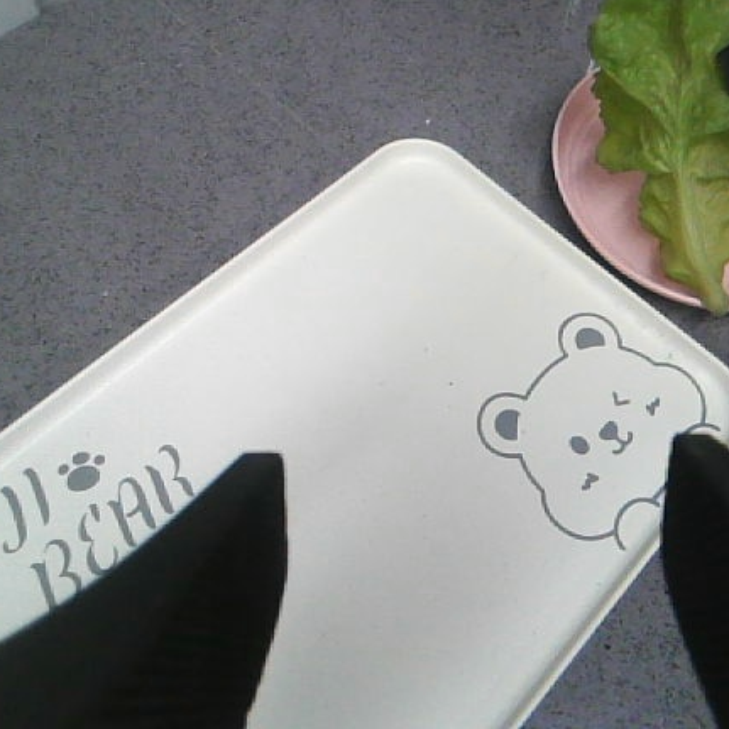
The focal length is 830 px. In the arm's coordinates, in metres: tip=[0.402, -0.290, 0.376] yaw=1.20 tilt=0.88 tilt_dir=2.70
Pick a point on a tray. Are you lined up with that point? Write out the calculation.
Tray: pixel (443, 369)
Spot straight below the gripper: (392, 666)
Gap right in the picture ≈ 0.020 m
Gap up in the picture ≈ 0.146 m
Picture right, in the arm's axes = (cos(yaw), sin(yaw)) = (cos(1.20), sin(1.20)) = (0.362, 0.932)
Picture up, in the arm's axes = (-sin(yaw), cos(yaw)) = (-0.932, 0.362)
Move = gap right × picture right + gap up × picture up = 0.020 × (0.362, 0.932) + 0.146 × (-0.932, 0.362) = (-0.129, 0.071) m
New position = tip + move = (0.402, -0.290) + (-0.129, 0.071) = (0.273, -0.219) m
Length of the move = √((-0.129)² + 0.071²) = 0.147 m
Lined up (within 0.02 m)? 0.147 ≥ 0.02, so no
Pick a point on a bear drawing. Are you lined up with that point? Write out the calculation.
Bear drawing: pixel (589, 432)
Spot straight below the gripper: (392, 666)
Gap right in the picture ≈ 0.099 m
Gap up in the picture ≈ 0.113 m
Picture right, in the arm's axes = (cos(yaw), sin(yaw)) = (cos(1.20), sin(1.20)) = (0.362, 0.932)
Picture up, in the arm's axes = (-sin(yaw), cos(yaw)) = (-0.932, 0.362)
Move = gap right × picture right + gap up × picture up = 0.099 × (0.362, 0.932) + 0.113 × (-0.932, 0.362) = (-0.069, 0.133) m
New position = tip + move = (0.402, -0.290) + (-0.069, 0.133) = (0.333, -0.157) m
Length of the move = √((-0.069)² + 0.133²) = 0.150 m
Lined up (within 0.02 m)? 0.150 ≥ 0.02, so no
